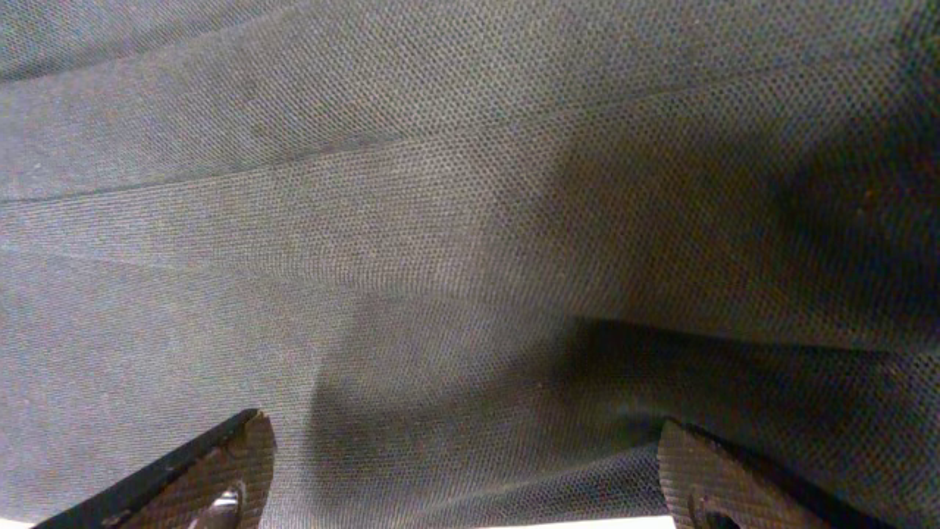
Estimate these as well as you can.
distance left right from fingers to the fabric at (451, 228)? Left 0.003 m
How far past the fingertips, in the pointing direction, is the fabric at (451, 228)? About 0.020 m
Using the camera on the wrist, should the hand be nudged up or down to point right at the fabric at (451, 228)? Up
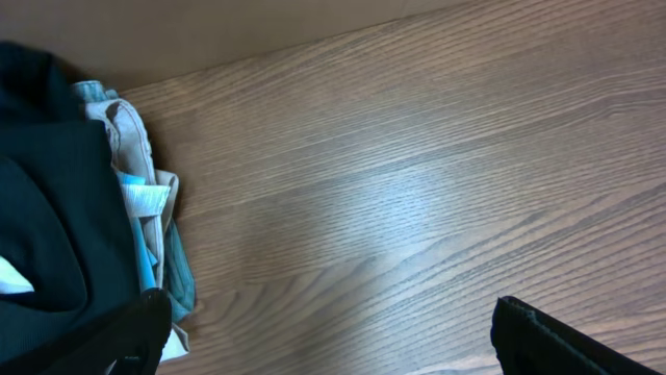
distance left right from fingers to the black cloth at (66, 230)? Left 0.168 m
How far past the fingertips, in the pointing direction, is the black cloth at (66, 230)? About 0.106 m
